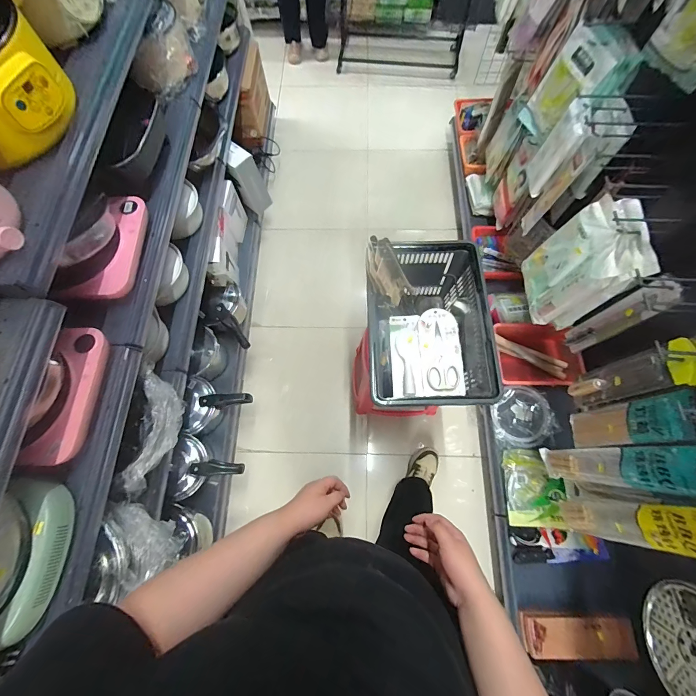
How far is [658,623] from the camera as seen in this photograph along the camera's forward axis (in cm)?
66.1

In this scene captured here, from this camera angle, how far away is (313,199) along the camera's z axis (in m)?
2.39

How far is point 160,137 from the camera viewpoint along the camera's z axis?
0.91 m

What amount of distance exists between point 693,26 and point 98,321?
1512mm

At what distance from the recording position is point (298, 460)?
1.38 meters

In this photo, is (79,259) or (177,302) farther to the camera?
(177,302)

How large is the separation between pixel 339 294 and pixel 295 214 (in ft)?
3.63

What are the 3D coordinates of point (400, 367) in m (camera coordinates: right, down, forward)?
(0.156, 0.058, 0.969)

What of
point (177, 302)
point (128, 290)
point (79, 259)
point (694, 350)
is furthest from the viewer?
point (177, 302)

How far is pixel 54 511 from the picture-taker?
2.030ft

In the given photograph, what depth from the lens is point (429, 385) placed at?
947 mm

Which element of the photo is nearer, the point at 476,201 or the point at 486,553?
the point at 486,553

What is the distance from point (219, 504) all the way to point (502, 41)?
2288 mm

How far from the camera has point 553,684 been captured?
945mm

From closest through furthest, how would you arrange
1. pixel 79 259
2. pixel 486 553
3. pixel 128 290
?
1. pixel 79 259
2. pixel 128 290
3. pixel 486 553

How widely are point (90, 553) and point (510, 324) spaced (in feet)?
4.90

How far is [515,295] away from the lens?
56.23 inches

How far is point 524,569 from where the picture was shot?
1096 mm

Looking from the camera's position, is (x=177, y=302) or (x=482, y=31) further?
(x=482, y=31)

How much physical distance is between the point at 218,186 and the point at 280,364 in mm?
821

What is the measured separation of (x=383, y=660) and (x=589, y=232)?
969 millimetres

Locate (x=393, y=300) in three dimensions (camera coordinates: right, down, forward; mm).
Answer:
(135, -143, 971)

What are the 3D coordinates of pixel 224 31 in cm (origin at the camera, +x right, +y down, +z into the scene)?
(-52.3, -133.7, 137.2)
